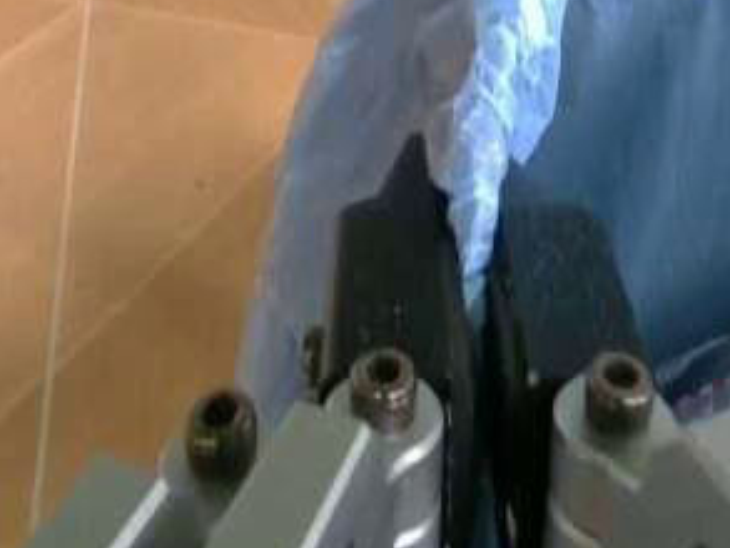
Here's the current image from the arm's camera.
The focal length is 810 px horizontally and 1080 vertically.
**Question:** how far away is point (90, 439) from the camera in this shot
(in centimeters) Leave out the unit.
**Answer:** 42.8

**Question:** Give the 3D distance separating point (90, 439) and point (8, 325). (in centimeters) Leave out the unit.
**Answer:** 6.5

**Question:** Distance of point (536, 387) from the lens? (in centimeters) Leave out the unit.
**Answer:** 8.9

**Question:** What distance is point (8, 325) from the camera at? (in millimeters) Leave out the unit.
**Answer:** 435

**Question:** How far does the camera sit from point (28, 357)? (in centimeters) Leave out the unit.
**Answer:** 43.3

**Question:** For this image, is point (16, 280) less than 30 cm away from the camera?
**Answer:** nope

